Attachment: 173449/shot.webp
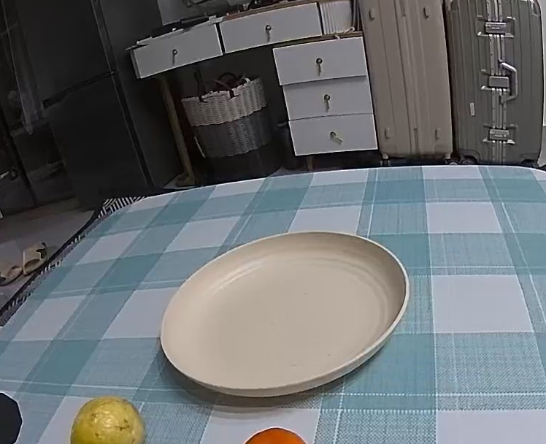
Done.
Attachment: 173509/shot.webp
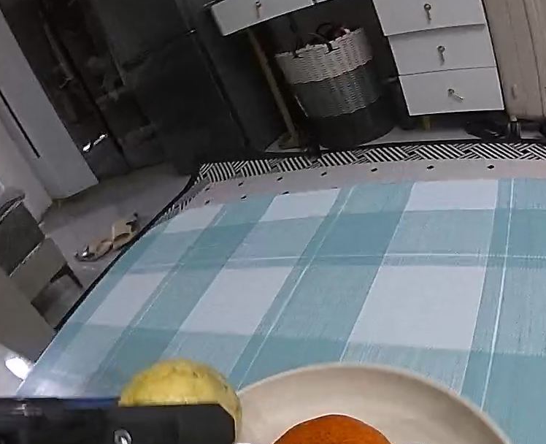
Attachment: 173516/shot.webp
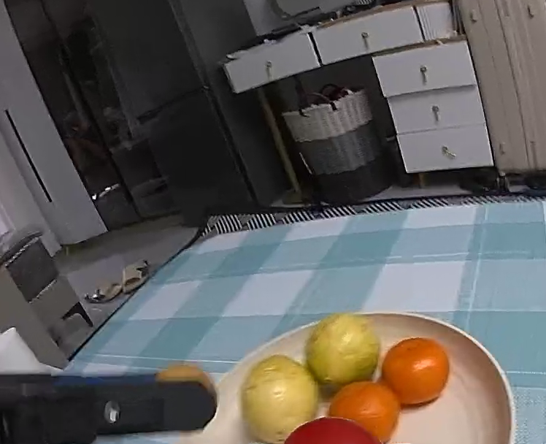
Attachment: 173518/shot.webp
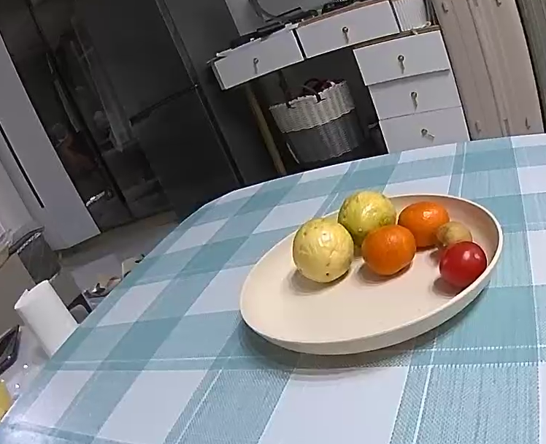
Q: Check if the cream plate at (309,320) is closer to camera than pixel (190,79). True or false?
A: true
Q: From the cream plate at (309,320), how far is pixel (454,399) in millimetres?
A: Around 130 millimeters, point to point.
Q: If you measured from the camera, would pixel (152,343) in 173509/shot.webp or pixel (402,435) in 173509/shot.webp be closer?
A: Pretty sure it's pixel (402,435) in 173509/shot.webp.
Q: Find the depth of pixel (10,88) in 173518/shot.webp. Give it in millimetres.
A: Around 2587 millimeters.
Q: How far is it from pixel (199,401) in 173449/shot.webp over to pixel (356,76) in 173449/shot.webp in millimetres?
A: Around 1528 millimeters.
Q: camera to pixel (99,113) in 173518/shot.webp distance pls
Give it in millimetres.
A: Approximately 2437 millimeters.
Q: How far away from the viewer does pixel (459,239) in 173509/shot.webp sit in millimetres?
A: Maybe 297 millimeters.
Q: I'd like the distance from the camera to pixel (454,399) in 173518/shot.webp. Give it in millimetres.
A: I'd say 199 millimeters.
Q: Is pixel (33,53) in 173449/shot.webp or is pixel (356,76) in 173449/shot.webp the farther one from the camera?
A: Farther: pixel (33,53) in 173449/shot.webp
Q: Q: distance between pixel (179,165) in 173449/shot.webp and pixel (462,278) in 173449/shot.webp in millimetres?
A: It's about 1964 millimeters.
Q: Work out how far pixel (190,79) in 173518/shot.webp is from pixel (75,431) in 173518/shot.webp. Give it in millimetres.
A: 1843 millimeters or so.
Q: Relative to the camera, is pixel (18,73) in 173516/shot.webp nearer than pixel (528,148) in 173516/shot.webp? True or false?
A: false
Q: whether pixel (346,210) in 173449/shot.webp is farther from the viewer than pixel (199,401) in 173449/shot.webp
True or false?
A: true
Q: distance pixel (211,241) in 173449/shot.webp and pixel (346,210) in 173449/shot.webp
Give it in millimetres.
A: Looks like 158 millimeters.
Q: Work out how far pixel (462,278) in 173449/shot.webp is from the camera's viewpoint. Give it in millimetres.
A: Maybe 351 millimeters.
